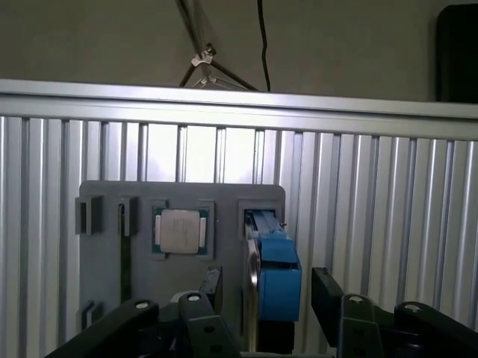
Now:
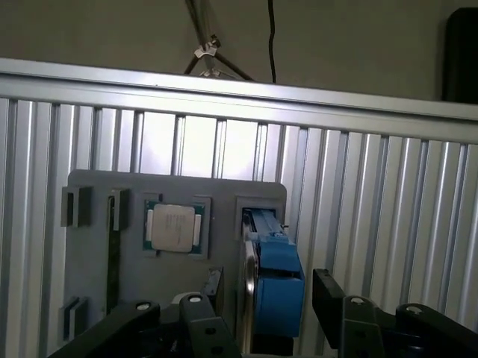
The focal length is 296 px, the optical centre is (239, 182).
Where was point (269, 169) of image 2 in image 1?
[268, 172]
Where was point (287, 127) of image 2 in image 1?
[283, 132]
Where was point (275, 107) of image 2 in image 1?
[270, 113]
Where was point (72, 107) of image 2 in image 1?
[81, 122]
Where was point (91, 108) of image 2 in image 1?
[98, 122]
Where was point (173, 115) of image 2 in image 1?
[175, 126]
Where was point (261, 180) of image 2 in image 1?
[261, 182]
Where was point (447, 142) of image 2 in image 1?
[435, 140]
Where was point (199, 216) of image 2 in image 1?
[203, 219]
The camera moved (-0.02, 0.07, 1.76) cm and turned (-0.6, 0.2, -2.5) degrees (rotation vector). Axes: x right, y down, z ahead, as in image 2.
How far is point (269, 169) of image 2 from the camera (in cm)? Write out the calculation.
Same point in image 1: (268, 172)
Lens distortion: small
Corrected for the turn = (268, 172) rotated by (0.6, -0.2, 2.5) degrees = (267, 170)
Shift in x = 267 - 269 = -2 px, too small to triangulate
Depth by eye ≈ 28.4 cm
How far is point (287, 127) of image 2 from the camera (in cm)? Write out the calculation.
Same point in image 1: (283, 132)
Lens distortion: small
Corrected for the turn = (283, 132) rotated by (0.6, -0.2, 2.5) degrees = (284, 131)
Shift in y = 131 - 127 = 4 px, too small to triangulate
Depth by eye ≈ 28.2 cm
